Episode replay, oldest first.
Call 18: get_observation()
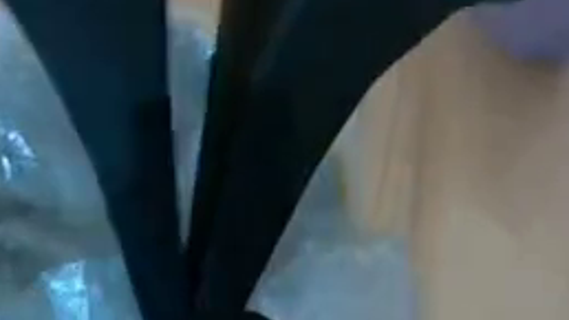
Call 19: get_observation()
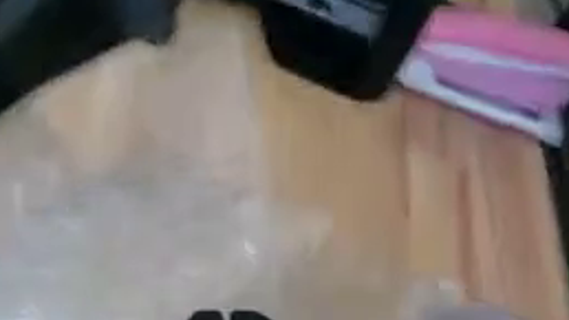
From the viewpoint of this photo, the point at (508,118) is 59.5cm away.
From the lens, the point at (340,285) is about 42.1cm away.
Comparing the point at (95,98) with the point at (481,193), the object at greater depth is the point at (481,193).
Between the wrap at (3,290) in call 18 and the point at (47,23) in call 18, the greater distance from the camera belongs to the wrap at (3,290) in call 18.
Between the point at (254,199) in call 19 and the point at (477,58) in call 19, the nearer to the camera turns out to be the point at (254,199) in call 19.
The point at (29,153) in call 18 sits 12.2cm from the camera.
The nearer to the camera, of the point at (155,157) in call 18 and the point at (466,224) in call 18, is the point at (155,157) in call 18.
